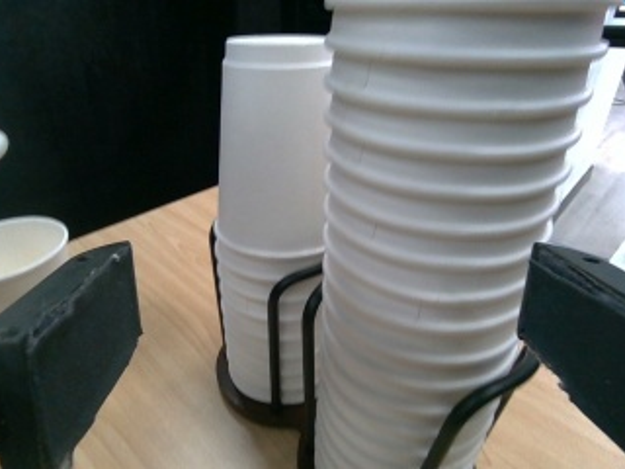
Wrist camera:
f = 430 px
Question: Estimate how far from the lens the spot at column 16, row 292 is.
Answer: Estimated at 266 millimetres.

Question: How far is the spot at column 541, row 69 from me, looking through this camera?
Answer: Close to 121 millimetres.

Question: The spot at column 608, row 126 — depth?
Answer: 2846 millimetres or so.

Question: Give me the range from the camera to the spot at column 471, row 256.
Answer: The depth is 141 millimetres.

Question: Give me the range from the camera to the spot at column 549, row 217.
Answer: 147 millimetres or so.

